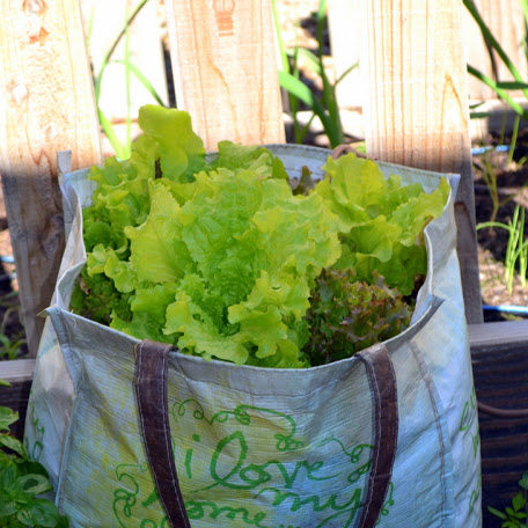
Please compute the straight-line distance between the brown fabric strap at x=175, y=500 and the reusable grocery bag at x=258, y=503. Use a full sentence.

Going straight from the brown fabric strap at x=175, y=500 to the reusable grocery bag at x=258, y=503 covers 7.9 centimetres.

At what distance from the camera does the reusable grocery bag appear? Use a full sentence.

The range from the camera to the reusable grocery bag is 117.6 centimetres.

